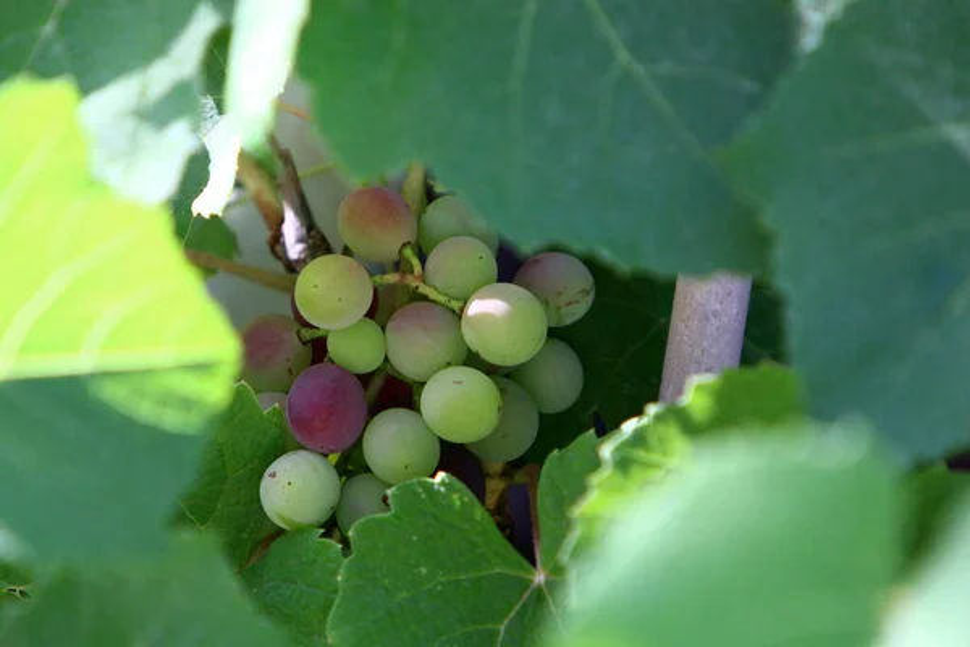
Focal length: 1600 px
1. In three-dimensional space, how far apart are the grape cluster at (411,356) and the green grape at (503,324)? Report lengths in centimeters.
1.9 cm
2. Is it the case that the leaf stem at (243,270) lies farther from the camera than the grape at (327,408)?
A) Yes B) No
A
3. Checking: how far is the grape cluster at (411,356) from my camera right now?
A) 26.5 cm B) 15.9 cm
A
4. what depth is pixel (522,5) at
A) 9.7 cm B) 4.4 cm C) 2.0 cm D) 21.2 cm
D
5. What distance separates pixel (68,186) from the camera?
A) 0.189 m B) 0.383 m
A
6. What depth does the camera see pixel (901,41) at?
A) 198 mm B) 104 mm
A
